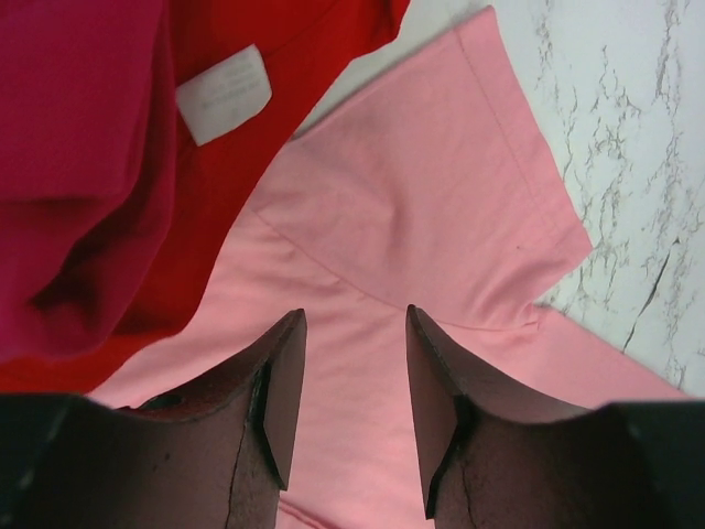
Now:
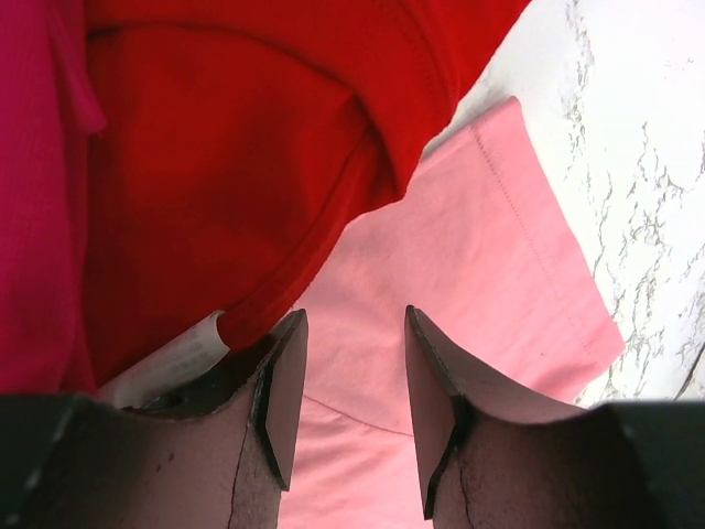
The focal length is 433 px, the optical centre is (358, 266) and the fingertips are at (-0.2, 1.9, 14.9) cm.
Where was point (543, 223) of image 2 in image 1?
[517, 124]
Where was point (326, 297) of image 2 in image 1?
[329, 166]
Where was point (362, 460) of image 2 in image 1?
[358, 328]
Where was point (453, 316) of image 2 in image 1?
[439, 200]
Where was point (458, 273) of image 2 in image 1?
[444, 161]
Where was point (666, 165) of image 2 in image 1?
[625, 87]
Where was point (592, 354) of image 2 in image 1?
[562, 251]
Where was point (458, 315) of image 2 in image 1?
[444, 200]
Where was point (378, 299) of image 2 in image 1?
[375, 174]
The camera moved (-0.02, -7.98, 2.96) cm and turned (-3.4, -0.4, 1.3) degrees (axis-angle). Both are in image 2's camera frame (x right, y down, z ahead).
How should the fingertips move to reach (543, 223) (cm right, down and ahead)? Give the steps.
Match in image 1: (517, 124)
Lens distortion: small
Corrected for the turn = (517, 124) rotated by (3.4, 0.4, -1.3) degrees = (520, 91)
Disparity in y = 91 - 223 = -132 px
Pixels from centre = 91 - 266 = -175 px
Depth = (focal length * move down - pixels from centre * move ahead) / disparity = (433 * (-7.98) - (-175) * 2.96) / (-132) = (-3455.34 - (-518)) / (-132) = -2937.34 / (-132) = 22.3 cm
Right of the camera = (x - centre x) * depth / focal length = (543 - 358) * 22.3 / 433 = 9.5 cm
Down from the camera = (y - centre y) * depth / focal length = (223 - 266) * 22.3 / 433 = -2.2 cm
From the fingertips = (right, down, depth) - fingertips = (9.5, -2.2, 22.3) - (-0.2, 1.9, 14.9) = (9.7, -4.1, 7.4) cm
Between the fingers? no
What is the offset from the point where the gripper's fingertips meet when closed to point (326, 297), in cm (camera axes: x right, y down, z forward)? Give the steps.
Match in image 1: (329, 166)
Lens distortion: small
Corrected for the turn = (329, 166) rotated by (3.4, 0.4, -1.3) degrees = (329, 139)
Disparity in y = 139 - 297 = -158 px
Pixels from centre = 139 - 266 = -127 px
Depth = (focal length * move down - pixels from centre * move ahead) / disparity = (433 * (-7.98) - (-127) * 2.96) / (-158) = (-3455.34 - (-375.92)) / (-158) = -3079.42 / (-158) = 19.5 cm
Right of the camera = (x - centre x) * depth / focal length = (326 - 358) * 19.5 / 433 = -1.4 cm
Down from the camera = (y - centre y) * depth / focal length = (297 - 266) * 19.5 / 433 = 1.4 cm
From the fingertips = (right, down, depth) - fingertips = (-1.4, 1.4, 19.5) - (-0.2, 1.9, 14.9) = (-1.2, -0.5, 4.6) cm
Between the fingers? no
